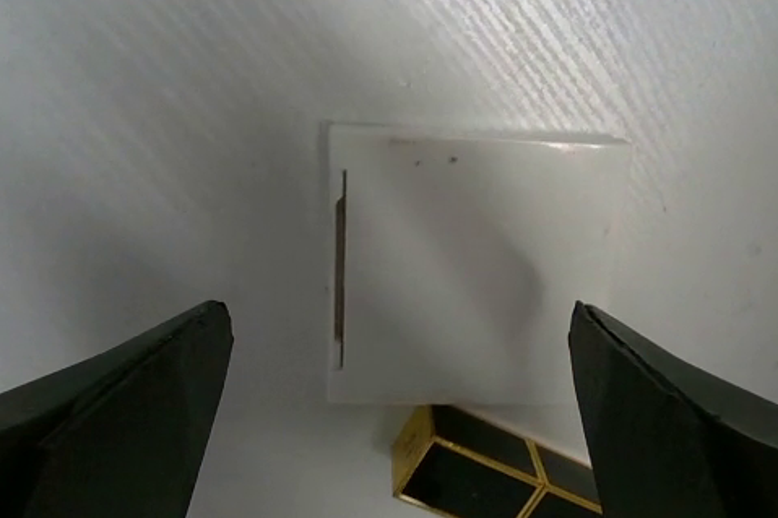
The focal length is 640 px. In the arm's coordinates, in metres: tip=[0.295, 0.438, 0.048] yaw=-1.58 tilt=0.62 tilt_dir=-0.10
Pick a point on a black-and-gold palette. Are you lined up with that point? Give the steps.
Black-and-gold palette: at (466, 470)
Going straight down, the gripper lands at: (397, 289)
Offset right in the picture ≈ 0.018 m
Offset up in the picture ≈ -0.050 m
Picture right, in the arm's axes = (cos(yaw), sin(yaw)) = (cos(-1.58), sin(-1.58)) = (-0.009, -1.000)
Picture up, in the arm's axes = (-sin(yaw), cos(yaw)) = (1.000, -0.009)
Move = offset right · picture right + offset up · picture up = 0.018 · (-0.009, -1.000) + (-0.050) · (1.000, -0.009) = (-0.050, -0.018) m
Target = tip + move = (0.295, 0.438) + (-0.050, -0.018) = (0.245, 0.420) m
Distance to move = √((-0.050)² + (-0.018)²) = 0.053 m
Lined up (within 0.02 m)? 0.053 ≥ 0.02, so no
